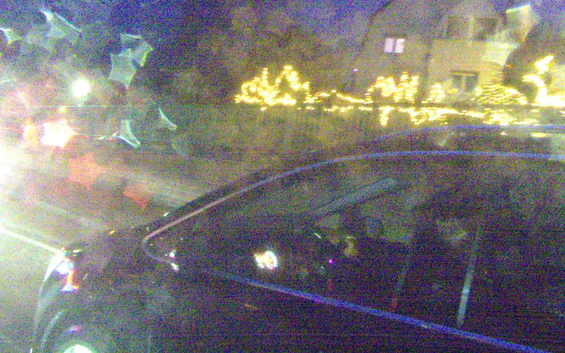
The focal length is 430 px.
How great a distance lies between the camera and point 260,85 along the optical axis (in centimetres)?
1835

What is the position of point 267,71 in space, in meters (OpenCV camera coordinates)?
(-0.62, -4.27, 18.05)

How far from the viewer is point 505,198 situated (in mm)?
1293

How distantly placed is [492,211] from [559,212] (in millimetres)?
170

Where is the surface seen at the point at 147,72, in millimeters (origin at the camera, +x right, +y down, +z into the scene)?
(-12107, -8963, 38515)

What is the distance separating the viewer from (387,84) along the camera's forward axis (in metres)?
17.3

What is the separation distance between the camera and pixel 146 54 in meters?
37.3

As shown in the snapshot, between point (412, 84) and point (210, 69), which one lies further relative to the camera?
point (210, 69)

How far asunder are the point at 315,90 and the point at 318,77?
3.01 ft

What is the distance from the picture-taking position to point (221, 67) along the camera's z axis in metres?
30.9

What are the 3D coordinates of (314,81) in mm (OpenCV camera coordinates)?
(1383, -3934, 18473)

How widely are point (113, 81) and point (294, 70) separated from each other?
39468mm

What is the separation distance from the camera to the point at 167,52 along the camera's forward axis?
34.1 m

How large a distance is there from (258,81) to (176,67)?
19501mm

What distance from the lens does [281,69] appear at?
18352 millimetres

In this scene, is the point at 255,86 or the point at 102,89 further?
the point at 102,89

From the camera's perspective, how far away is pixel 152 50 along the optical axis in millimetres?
37010

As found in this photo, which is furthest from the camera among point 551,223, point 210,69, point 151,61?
point 151,61

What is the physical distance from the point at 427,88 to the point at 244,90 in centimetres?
940

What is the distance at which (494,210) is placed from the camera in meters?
1.26

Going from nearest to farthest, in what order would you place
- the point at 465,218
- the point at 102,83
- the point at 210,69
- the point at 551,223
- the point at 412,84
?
the point at 551,223
the point at 465,218
the point at 412,84
the point at 210,69
the point at 102,83

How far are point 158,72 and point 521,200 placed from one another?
33927mm
